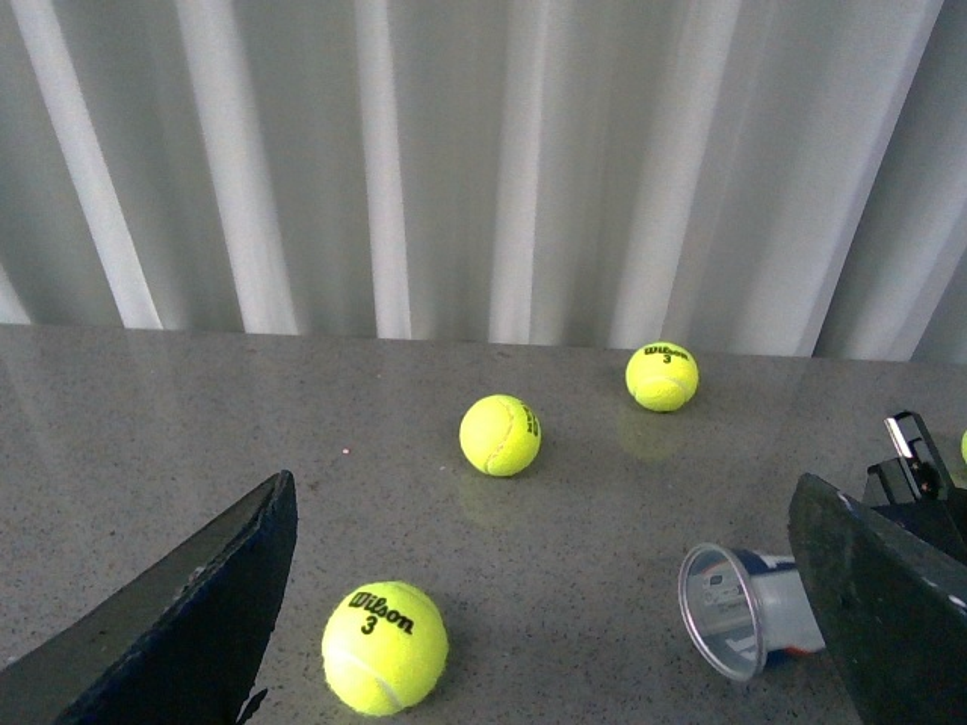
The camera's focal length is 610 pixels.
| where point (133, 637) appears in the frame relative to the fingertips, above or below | Below. |
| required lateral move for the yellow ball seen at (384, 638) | Left. |
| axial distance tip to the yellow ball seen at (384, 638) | 12.3 centimeters. |
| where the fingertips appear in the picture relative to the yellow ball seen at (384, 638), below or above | Above. |
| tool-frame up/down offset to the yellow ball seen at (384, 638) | 20.6 centimeters down. |
